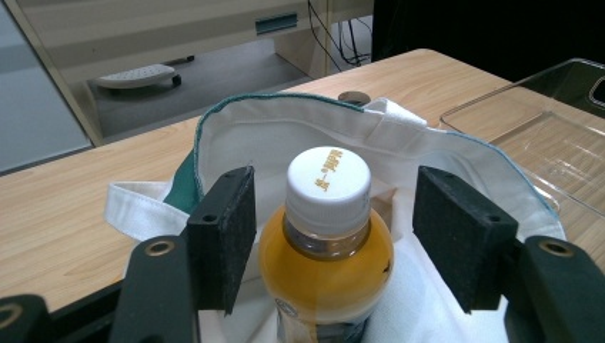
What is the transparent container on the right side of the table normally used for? It is normally used for holding or storing items.
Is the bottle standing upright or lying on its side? The bottle is standing upright.
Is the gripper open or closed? The gripper is open.
Which is closer: the point at (467,55), the white cap at (328,177)? The white cap at (328,177).
Compute the depth of the point at (26,197) in camera coordinates. Approximately 330mm.
